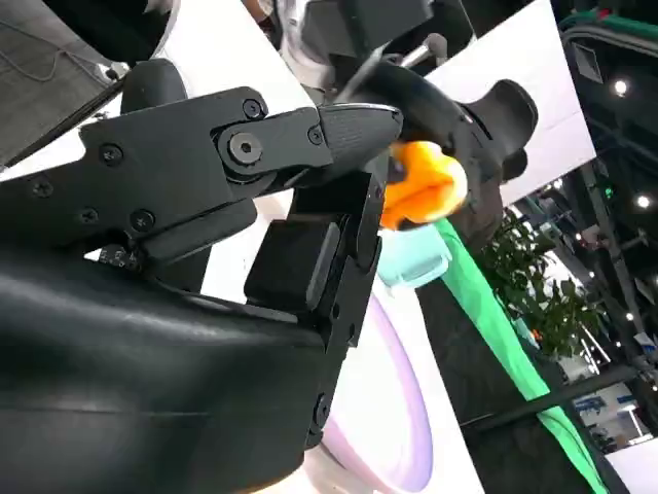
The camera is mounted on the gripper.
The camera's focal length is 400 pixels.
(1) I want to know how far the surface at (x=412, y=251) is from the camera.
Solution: about 52.6 centimetres
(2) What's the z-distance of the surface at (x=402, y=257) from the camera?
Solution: about 52.7 centimetres
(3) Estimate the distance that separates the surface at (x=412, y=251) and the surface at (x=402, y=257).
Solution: about 1.6 centimetres
